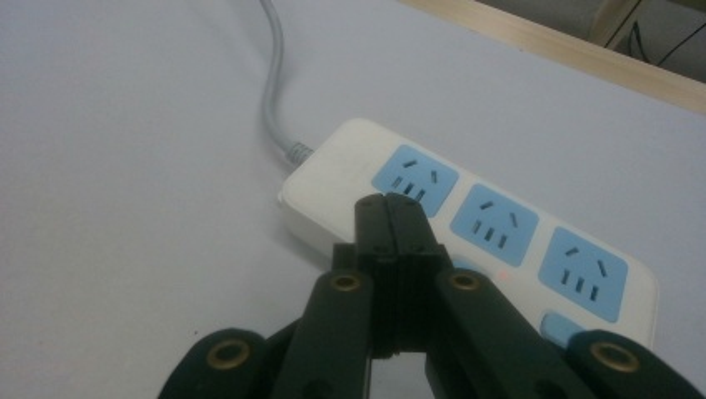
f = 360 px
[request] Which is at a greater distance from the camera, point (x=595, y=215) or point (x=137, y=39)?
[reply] point (x=137, y=39)
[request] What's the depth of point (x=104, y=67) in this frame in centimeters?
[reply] 24.3 cm
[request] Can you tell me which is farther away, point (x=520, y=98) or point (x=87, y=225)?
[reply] point (x=520, y=98)
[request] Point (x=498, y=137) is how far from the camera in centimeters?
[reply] 24.1 cm
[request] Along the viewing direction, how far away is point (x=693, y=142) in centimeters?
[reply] 25.7 cm
